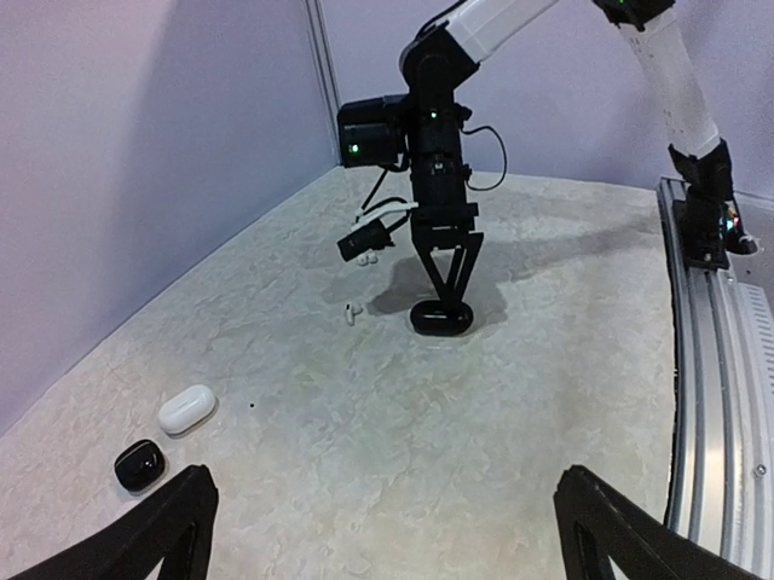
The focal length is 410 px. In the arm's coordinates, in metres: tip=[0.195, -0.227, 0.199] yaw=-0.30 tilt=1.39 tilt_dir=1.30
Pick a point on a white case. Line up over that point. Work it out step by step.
White case: at (186, 409)
Spot straight below the gripper: below the picture
Gap right in the picture: about -0.224 m
Gap up in the picture: about 0.180 m
Picture right, in the arm's axes = (cos(yaw), sin(yaw)) = (cos(-0.30), sin(-0.30)) = (0.955, -0.296)
Picture up, in the arm's axes = (-sin(yaw), cos(yaw)) = (0.296, 0.955)
Move = gap right * picture right + gap up * picture up = -0.224 * (0.955, -0.296) + 0.180 * (0.296, 0.955) = (-0.161, 0.238) m
New position = tip + move = (0.195, -0.227) + (-0.161, 0.238) = (0.034, 0.011) m
Distance to move = sqrt((-0.161)^2 + 0.238^2) = 0.287 m
Lined up before the move (within 0.02 m)? 0.287 >= 0.02, so no
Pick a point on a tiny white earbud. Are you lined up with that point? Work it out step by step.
Tiny white earbud: at (351, 313)
Spot straight below the gripper: below the picture
Gap right in the picture: about -0.068 m
Gap up in the picture: about 0.325 m
Picture right, in the arm's axes = (cos(yaw), sin(yaw)) = (cos(-0.30), sin(-0.30)) = (0.955, -0.296)
Picture up, in the arm's axes = (-sin(yaw), cos(yaw)) = (0.296, 0.955)
Move = gap right * picture right + gap up * picture up = -0.068 * (0.955, -0.296) + 0.325 * (0.296, 0.955) = (0.031, 0.331) m
New position = tip + move = (0.195, -0.227) + (0.031, 0.331) = (0.226, 0.104) m
Distance to move = sqrt(0.031^2 + 0.331^2) = 0.332 m
Lined up (within 0.02 m)? 0.332 >= 0.02, so no
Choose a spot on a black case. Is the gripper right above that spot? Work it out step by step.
Black case: at (139, 464)
Spot straight below the gripper: below the picture
Gap right in the picture: about -0.257 m
Gap up in the picture: about 0.112 m
Picture right, in the arm's axes = (cos(yaw), sin(yaw)) = (cos(-0.30), sin(-0.30)) = (0.955, -0.296)
Picture up, in the arm's axes = (-sin(yaw), cos(yaw)) = (0.296, 0.955)
Move = gap right * picture right + gap up * picture up = -0.257 * (0.955, -0.296) + 0.112 * (0.296, 0.955) = (-0.212, 0.183) m
New position = tip + move = (0.195, -0.227) + (-0.212, 0.183) = (-0.017, -0.044) m
Distance to move = sqrt((-0.212)^2 + 0.183^2) = 0.280 m
Lined up (within 0.02 m)? 0.280 >= 0.02, so no
